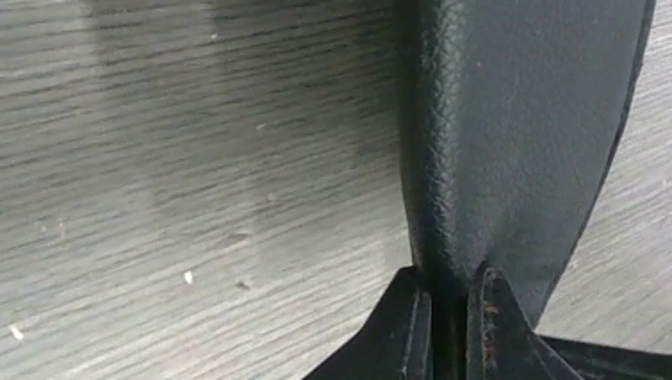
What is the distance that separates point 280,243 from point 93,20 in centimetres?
6.9

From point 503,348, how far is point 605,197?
0.191m

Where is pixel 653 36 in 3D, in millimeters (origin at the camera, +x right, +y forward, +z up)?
(107, 246, 52)

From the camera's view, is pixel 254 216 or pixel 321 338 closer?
pixel 254 216

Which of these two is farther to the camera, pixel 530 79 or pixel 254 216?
pixel 254 216

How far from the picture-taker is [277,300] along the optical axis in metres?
0.195

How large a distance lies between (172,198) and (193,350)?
0.136 feet

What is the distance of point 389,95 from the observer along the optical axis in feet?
0.613

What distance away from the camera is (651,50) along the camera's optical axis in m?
0.248

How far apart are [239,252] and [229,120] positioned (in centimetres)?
3.3

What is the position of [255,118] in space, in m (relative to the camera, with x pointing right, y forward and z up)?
(-0.016, 0.167, 0.015)

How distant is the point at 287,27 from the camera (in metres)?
0.162

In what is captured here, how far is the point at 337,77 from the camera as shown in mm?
175

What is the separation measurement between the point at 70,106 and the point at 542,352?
0.307 feet

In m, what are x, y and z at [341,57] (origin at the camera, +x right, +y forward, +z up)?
(0.002, 0.173, 0.029)

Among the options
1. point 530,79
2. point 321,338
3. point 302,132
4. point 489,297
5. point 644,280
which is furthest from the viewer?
point 644,280

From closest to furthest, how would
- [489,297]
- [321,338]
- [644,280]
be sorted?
[489,297]
[321,338]
[644,280]

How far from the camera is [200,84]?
156mm

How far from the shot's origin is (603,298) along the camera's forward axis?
0.306 metres

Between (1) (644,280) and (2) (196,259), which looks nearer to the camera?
(2) (196,259)

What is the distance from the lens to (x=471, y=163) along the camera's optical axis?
0.148m

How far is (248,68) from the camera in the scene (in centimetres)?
16.1

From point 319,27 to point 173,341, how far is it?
0.077 m
